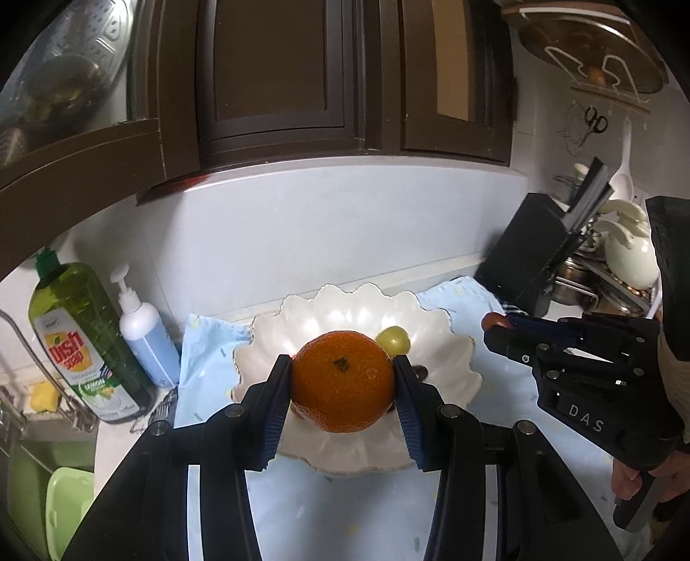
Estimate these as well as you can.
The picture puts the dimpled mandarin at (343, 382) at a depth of 3.7 inches.
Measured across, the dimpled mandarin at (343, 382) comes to 1.7 inches.
